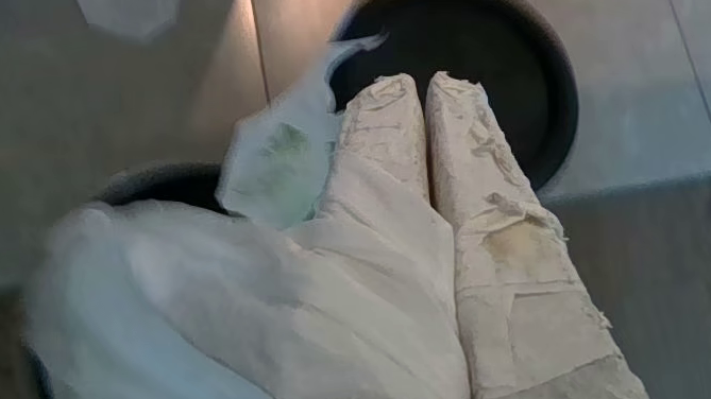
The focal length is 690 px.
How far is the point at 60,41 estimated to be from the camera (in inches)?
31.58

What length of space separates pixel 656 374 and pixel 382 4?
1.953 feet

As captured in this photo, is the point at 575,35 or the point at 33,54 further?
the point at 575,35

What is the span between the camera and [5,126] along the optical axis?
76.7 cm

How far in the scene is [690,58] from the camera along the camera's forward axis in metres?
0.99

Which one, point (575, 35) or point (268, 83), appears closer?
point (268, 83)

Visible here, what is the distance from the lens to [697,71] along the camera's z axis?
989mm

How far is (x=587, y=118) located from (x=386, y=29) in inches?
18.29

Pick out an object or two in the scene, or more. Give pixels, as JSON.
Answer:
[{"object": "trash bag", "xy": [179, 326]}]

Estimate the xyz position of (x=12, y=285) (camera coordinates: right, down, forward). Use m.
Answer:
(-0.362, 0.090, 0.733)

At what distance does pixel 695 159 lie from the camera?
95.0 cm

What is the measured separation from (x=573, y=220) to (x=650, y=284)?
130mm

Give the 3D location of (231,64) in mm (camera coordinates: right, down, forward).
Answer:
(-155, -168, 840)

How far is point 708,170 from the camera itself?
3.120ft

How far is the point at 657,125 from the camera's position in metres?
0.95

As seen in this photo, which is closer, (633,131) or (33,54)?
(33,54)

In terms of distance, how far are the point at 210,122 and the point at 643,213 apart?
22.63 inches

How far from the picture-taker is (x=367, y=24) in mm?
556
